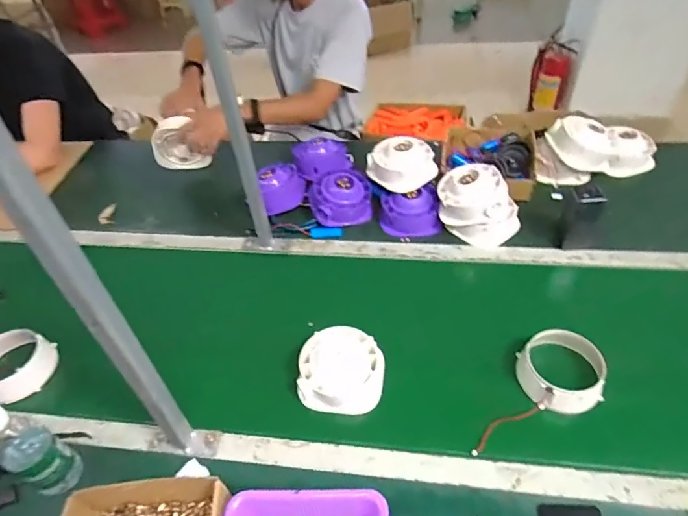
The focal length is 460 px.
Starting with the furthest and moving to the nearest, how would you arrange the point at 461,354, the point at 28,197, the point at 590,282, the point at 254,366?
the point at 254,366, the point at 461,354, the point at 590,282, the point at 28,197

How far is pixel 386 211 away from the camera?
980 mm

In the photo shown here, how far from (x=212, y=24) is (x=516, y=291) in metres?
0.76

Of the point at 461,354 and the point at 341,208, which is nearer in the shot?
the point at 341,208

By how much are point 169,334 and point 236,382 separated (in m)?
0.22

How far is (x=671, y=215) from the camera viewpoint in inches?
51.55

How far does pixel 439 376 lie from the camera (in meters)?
1.17

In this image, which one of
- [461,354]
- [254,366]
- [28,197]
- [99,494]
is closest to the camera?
[28,197]

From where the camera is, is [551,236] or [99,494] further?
[551,236]

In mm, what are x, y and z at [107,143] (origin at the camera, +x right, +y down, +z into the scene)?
(-709, -345, 1379)

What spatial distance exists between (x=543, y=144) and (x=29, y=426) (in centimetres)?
109.9

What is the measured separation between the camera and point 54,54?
1.30 m

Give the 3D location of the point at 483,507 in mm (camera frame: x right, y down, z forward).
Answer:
(184, 327, 603)

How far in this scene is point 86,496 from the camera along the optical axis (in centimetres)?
62.4

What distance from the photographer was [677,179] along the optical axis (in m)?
1.22

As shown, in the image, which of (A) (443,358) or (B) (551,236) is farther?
(A) (443,358)

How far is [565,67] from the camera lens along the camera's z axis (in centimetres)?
231.2

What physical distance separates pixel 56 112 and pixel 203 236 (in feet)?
2.05

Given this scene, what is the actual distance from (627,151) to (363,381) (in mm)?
813

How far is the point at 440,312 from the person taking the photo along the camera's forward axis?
3.682 ft

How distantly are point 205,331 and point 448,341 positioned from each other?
24.51 inches

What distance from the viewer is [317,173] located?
108.3cm

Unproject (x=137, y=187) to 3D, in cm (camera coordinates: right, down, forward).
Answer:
(-55.1, -18.8, 123.1)
